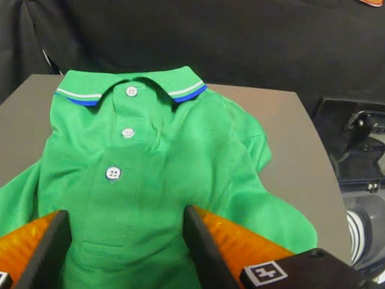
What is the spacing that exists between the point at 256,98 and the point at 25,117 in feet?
1.056

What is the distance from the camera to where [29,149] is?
8.70 inches

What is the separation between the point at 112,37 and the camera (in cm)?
74.7

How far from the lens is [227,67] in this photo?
82.2 cm

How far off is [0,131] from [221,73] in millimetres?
752

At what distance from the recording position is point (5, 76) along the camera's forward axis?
0.604m

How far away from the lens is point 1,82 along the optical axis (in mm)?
596

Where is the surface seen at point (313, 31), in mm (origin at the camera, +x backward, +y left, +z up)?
(-677, -455, 404)

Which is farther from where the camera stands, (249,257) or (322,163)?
(322,163)

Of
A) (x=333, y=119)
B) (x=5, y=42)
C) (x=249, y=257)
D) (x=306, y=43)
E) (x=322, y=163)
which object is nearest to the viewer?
(x=249, y=257)

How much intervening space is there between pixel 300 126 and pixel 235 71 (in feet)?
1.909

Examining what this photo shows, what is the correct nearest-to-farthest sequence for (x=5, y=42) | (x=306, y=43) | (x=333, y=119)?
(x=5, y=42), (x=306, y=43), (x=333, y=119)

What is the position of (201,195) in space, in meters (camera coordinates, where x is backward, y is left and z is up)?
(-0.160, -0.008, -0.039)

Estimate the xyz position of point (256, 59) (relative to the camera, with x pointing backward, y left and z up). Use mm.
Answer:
(-787, -239, 322)

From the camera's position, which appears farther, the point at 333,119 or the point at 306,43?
the point at 333,119

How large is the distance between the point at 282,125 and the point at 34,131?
1.025 ft

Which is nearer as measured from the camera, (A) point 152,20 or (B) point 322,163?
(B) point 322,163

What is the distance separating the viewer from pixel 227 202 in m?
0.167

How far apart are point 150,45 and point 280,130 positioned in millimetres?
645

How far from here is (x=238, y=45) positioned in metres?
0.751

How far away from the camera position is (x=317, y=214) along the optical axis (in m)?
0.218

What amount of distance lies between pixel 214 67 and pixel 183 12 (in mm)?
246

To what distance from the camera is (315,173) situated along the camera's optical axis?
25.5 centimetres
